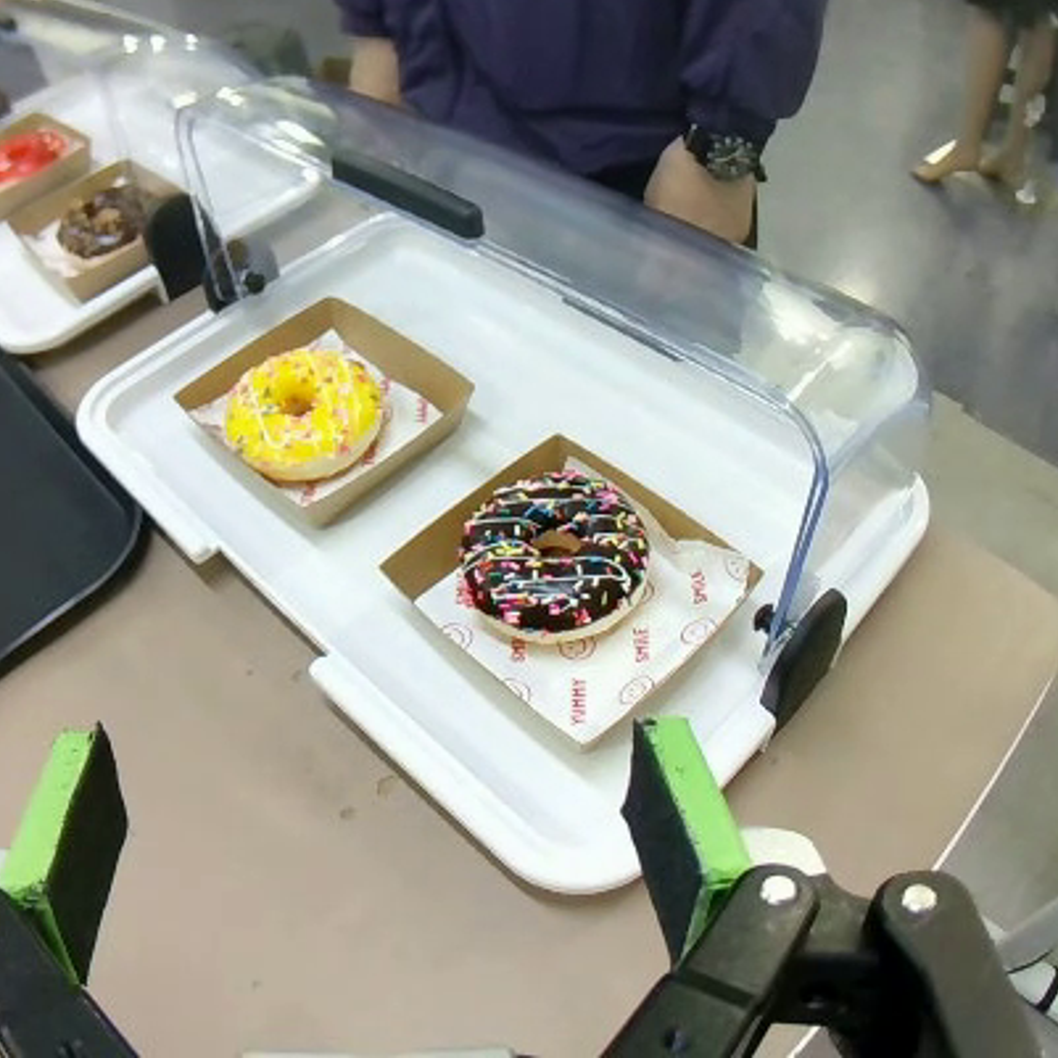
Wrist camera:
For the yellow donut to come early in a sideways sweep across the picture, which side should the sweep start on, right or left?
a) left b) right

a

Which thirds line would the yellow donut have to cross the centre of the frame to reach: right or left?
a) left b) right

b

